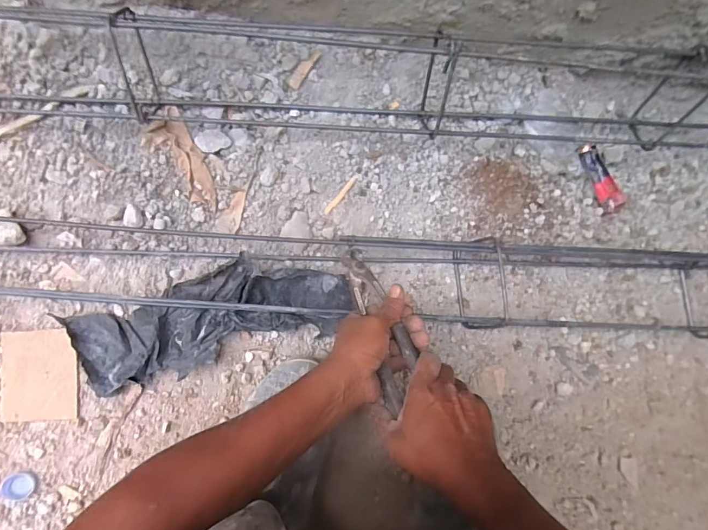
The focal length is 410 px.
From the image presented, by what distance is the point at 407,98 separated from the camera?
1.964 ft

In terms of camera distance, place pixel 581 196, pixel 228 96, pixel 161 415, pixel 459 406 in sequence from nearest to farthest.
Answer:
pixel 459 406 → pixel 161 415 → pixel 228 96 → pixel 581 196

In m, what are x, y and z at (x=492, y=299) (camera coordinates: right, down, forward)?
(0.193, 0.049, 0.595)

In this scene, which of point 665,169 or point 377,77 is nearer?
point 377,77

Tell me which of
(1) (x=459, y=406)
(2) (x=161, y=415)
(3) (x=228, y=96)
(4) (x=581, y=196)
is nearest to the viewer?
(1) (x=459, y=406)

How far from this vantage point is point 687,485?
565mm

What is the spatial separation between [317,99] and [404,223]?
8.20 inches

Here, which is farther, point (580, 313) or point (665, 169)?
point (665, 169)

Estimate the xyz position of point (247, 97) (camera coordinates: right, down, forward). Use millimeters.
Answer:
(-148, -230, 574)

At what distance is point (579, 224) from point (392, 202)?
0.927 feet

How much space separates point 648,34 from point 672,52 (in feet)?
0.157

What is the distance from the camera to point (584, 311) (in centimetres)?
60.6

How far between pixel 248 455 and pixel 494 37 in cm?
57.6

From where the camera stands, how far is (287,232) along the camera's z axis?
556 millimetres

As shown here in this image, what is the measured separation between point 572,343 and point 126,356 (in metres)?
0.595

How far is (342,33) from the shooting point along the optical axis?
570mm

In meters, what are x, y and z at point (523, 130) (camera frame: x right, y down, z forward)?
(0.241, -0.191, 0.616)

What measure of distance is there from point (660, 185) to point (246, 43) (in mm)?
651

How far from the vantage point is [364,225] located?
57.6 cm

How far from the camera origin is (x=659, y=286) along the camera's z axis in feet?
2.094

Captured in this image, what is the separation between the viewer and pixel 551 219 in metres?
0.627

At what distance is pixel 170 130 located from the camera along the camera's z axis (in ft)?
1.813

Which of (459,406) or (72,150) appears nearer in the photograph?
(459,406)
